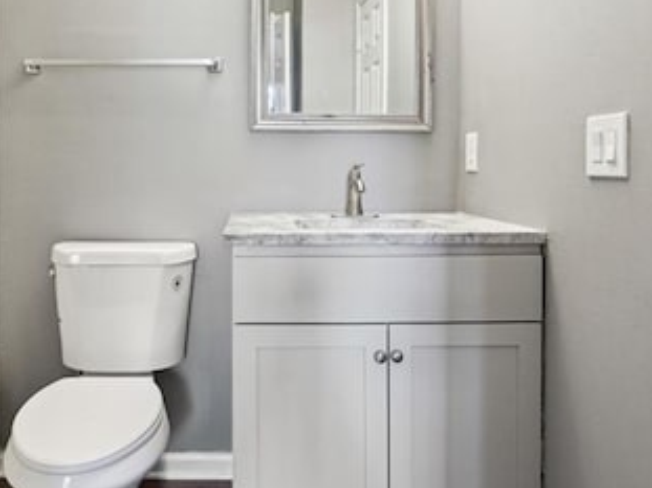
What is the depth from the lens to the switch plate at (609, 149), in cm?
109.1
